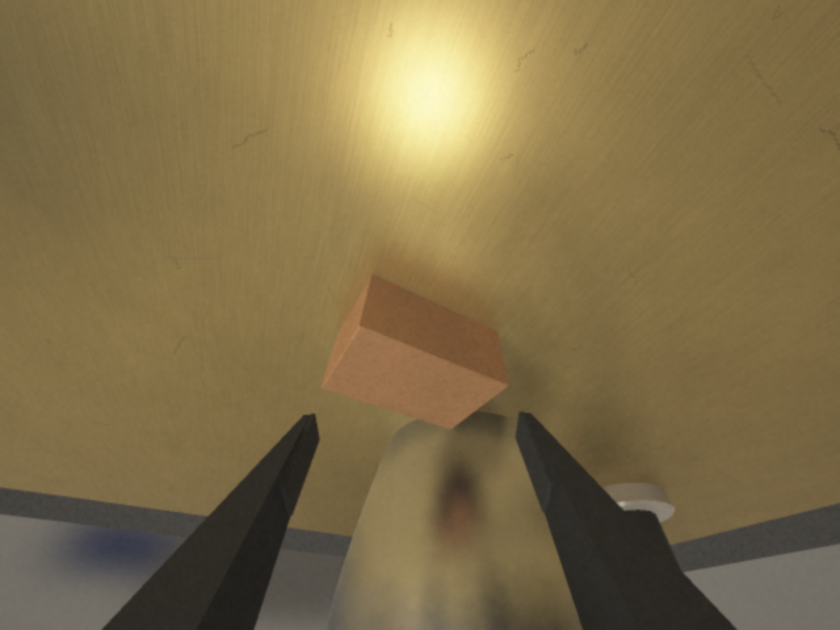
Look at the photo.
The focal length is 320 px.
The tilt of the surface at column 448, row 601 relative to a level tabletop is 85 deg.
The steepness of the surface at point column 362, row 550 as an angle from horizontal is 79 deg.
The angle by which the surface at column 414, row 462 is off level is 75 deg.
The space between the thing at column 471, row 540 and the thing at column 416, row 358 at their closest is 0.034m.
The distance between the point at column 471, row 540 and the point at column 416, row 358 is 0.108m.
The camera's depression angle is 47 deg.
